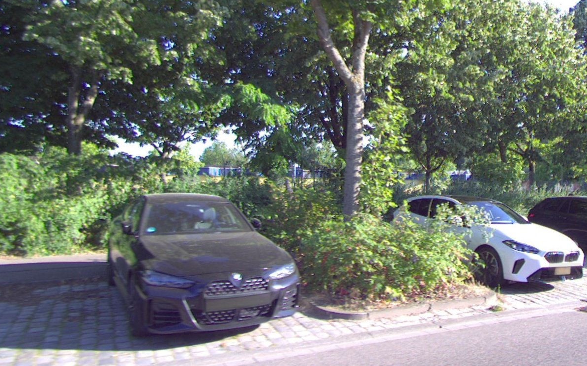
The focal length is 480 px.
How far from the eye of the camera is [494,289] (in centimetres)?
737

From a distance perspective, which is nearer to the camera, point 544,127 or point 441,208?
point 441,208

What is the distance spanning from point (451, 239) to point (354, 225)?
1.53 meters

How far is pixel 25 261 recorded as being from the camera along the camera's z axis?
32.2 feet

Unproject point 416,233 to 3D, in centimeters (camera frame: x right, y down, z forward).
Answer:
(214, 84, 818)

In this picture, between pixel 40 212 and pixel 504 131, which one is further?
pixel 504 131

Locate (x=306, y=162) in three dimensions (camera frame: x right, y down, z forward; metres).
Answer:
(0.39, -0.54, 13.37)

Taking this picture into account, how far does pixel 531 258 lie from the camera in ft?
24.1

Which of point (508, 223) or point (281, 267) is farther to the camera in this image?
point (508, 223)

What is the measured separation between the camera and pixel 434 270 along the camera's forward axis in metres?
6.51

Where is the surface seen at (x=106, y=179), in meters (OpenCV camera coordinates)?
(-4.50, -0.07, 12.59)

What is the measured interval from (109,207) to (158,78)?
7.63 meters

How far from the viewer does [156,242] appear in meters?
6.78

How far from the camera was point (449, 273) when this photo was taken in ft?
23.5

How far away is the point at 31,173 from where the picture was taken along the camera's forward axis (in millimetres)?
12153

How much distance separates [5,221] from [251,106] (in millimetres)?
5700

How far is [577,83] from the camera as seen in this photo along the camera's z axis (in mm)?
17122

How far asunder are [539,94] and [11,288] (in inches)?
729

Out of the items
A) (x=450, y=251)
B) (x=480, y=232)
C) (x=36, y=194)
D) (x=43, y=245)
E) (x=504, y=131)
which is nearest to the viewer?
(x=450, y=251)

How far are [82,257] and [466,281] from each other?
24.3 feet

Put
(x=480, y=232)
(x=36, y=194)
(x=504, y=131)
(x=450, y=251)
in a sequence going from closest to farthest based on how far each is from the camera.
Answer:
(x=450, y=251)
(x=480, y=232)
(x=36, y=194)
(x=504, y=131)

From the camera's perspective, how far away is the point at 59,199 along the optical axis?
11376 millimetres

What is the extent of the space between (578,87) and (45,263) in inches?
733
